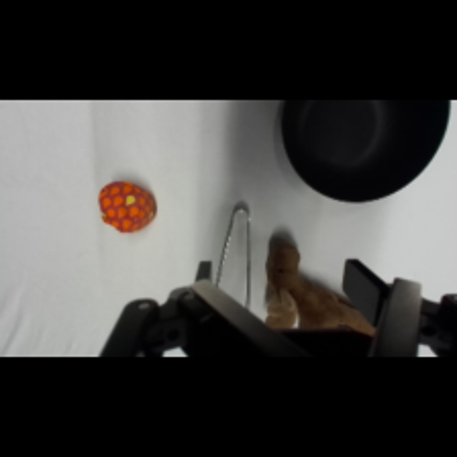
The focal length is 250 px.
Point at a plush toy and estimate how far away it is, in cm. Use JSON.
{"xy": [300, 300], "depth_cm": 32.9}
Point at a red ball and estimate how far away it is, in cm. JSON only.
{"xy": [127, 207], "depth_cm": 30.8}
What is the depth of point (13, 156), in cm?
34.1
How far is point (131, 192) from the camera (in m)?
0.311
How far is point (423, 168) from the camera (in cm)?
28.2
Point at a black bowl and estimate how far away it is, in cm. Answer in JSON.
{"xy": [362, 147], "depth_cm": 32.3}
